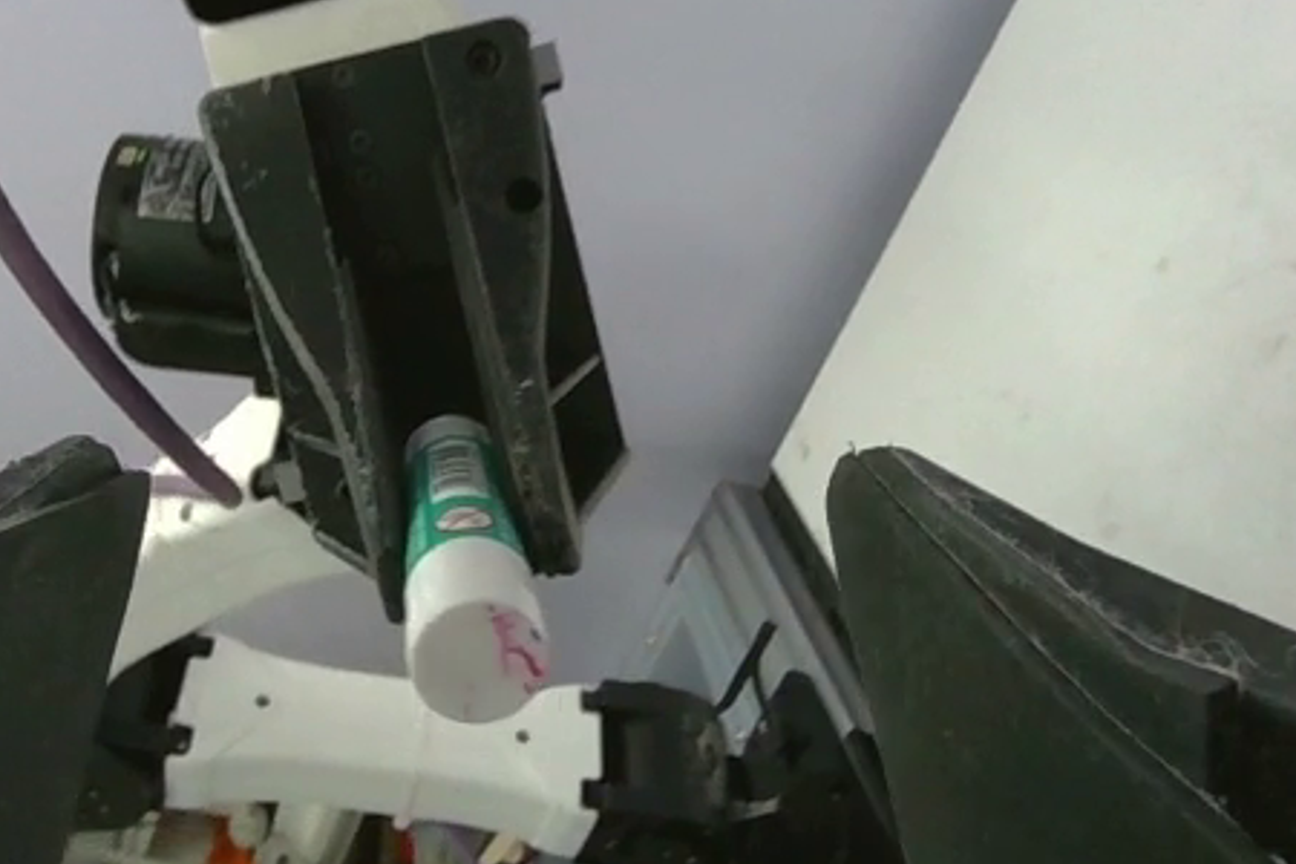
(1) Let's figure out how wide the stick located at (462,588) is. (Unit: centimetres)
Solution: I'd say 1.8 centimetres.
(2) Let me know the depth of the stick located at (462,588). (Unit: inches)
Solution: It's 7.0 inches away.
